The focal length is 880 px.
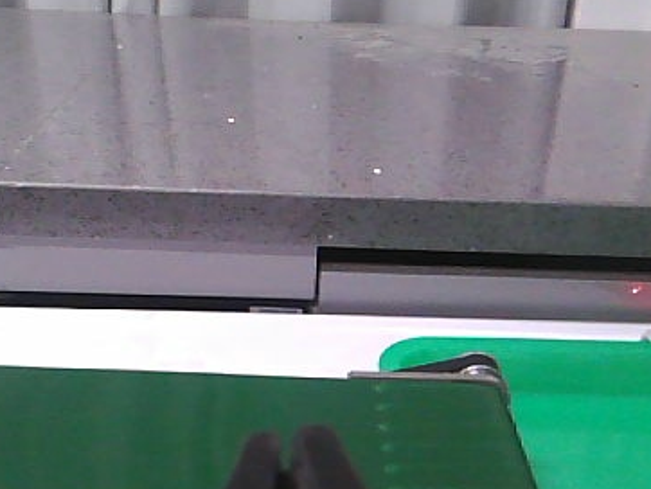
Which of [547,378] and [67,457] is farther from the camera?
[547,378]

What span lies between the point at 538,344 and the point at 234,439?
0.239m

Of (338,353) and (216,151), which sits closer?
(338,353)

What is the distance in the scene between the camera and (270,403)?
1.373 ft

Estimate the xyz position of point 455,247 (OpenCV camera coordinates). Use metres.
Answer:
(0.090, 0.002, 0.616)

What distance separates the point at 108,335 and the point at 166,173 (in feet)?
0.394

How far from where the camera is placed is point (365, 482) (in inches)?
14.63

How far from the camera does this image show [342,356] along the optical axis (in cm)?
58.9

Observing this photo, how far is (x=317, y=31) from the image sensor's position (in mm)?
1104

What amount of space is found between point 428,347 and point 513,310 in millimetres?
129

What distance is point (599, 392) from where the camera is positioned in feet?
1.809

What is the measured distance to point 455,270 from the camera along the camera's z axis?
637mm

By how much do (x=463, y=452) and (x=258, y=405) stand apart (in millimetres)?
97

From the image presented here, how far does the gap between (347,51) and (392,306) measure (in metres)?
0.445

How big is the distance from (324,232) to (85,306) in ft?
0.602

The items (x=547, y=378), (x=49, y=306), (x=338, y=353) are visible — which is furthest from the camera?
(x=49, y=306)

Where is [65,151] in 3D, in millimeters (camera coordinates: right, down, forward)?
(-193, -69, 650)

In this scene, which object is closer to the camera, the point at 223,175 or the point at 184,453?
the point at 184,453

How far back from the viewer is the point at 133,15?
113.6 cm

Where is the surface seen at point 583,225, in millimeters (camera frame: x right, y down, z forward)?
(174, -13, 610)

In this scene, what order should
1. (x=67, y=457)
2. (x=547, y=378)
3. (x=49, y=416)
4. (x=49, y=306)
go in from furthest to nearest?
(x=49, y=306) → (x=547, y=378) → (x=49, y=416) → (x=67, y=457)

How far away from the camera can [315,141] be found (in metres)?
0.703

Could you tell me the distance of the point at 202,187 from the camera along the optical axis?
0.600 m
